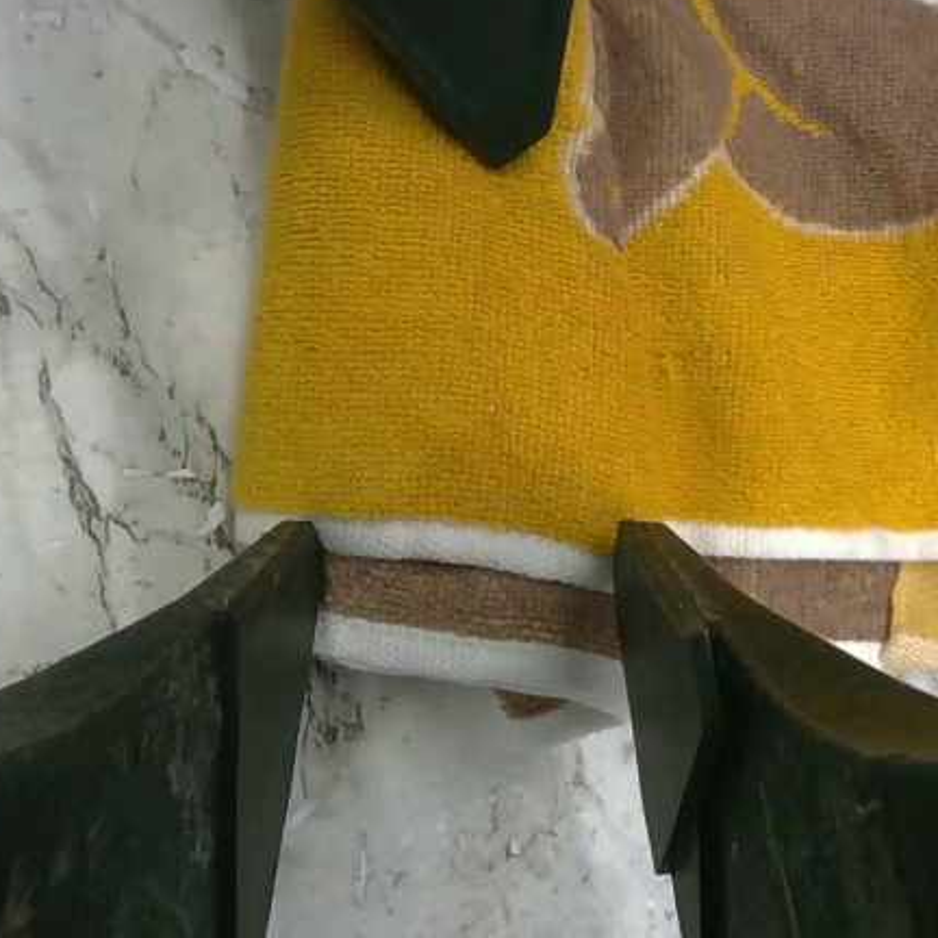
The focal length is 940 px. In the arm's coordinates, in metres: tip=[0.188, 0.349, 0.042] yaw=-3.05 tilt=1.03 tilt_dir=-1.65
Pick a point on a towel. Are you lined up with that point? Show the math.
Towel: pixel (700, 328)
Going straight down, the gripper lands at: (469, 539)
Error right in the image ≈ 0.042 m
Error up in the image ≈ 0.036 m
Image right, in the arm's axes = (cos(yaw), sin(yaw)) = (cos(-3.05), sin(-3.05)) = (-0.996, -0.091)
Image up, in the arm's axes = (-sin(yaw), cos(yaw)) = (0.091, -0.996)
Move = error right * image right + error up * image up = 0.042 * (-0.996, -0.091) + 0.036 * (0.091, -0.996) = (-0.039, -0.040) m
Target = tip + move = (0.188, 0.349) + (-0.039, -0.040) = (0.149, 0.309) m
Distance to move = sqrt((-0.039)^2 + (-0.040)^2) = 0.056 m
Lined up (within 0.02 m)? 0.056 >= 0.02, so no
